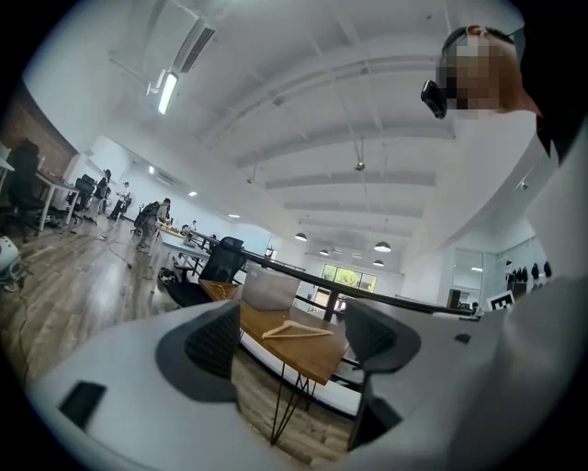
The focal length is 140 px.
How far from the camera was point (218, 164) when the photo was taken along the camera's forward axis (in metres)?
3.801

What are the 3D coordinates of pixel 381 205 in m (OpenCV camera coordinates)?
(2.907, -0.904, 4.062)

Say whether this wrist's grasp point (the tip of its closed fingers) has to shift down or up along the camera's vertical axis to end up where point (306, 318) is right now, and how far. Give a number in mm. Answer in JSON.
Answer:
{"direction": "down", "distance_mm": 517}

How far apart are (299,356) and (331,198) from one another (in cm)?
489.5

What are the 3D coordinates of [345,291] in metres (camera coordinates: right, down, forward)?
(0.420, 0.471, 1.024)

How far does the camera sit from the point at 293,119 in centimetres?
222.3

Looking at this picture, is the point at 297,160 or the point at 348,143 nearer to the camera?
the point at 348,143

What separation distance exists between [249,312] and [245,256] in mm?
1010

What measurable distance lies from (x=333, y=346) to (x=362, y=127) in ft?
10.040

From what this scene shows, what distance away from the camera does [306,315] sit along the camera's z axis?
2.947ft

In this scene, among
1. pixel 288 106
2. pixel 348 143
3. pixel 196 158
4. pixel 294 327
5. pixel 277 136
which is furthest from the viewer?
pixel 196 158

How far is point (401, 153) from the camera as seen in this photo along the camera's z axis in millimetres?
2141

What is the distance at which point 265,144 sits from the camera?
316.5cm

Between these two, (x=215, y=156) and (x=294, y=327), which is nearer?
(x=294, y=327)

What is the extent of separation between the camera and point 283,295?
0.855 metres

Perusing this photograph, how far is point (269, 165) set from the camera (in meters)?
4.032

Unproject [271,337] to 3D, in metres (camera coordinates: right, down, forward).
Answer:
(-0.091, 0.428, 0.482)

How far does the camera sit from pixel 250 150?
346.3cm

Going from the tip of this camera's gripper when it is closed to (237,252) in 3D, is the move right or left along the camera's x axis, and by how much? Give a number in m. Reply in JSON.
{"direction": "left", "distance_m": 0.697}

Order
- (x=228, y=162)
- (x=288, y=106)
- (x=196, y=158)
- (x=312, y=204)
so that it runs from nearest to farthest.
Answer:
(x=288, y=106) → (x=196, y=158) → (x=228, y=162) → (x=312, y=204)

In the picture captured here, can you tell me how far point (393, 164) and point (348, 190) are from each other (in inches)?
63.64

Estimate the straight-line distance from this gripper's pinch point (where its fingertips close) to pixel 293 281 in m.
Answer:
0.842

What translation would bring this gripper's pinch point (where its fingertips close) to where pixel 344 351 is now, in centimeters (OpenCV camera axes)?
(22.3, 48.5, 37.6)

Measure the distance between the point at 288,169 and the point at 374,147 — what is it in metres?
2.507

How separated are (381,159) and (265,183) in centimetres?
409.3

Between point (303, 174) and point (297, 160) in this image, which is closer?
point (297, 160)

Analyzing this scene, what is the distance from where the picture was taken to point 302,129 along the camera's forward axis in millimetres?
2453
